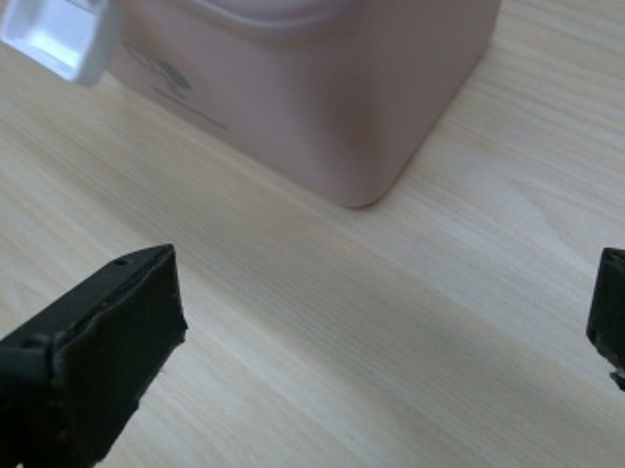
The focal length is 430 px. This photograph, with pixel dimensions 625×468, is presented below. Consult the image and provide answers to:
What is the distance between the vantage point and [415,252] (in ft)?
0.673

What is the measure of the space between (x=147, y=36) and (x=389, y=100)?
0.330 ft

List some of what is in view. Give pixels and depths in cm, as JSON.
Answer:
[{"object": "latch", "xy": [59, 32], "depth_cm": 15.7}]

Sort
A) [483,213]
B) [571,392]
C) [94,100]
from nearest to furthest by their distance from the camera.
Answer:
[571,392]
[483,213]
[94,100]

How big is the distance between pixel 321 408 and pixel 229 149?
152 millimetres

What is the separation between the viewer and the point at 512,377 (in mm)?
175

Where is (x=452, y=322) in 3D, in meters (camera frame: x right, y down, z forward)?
(0.064, 0.041, 0.189)

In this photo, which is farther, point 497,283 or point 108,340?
point 497,283

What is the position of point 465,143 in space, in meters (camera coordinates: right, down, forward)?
(0.082, -0.049, 0.220)

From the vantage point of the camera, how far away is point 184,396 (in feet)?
0.675

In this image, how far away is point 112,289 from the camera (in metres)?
0.074

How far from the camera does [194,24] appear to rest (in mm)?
139

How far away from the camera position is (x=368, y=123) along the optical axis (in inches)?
6.44

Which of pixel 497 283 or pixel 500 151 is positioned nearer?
pixel 497 283

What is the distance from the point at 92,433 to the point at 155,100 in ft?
0.794

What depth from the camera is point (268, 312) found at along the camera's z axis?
0.211 meters

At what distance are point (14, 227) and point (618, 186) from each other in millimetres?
336

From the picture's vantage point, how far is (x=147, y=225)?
0.809ft
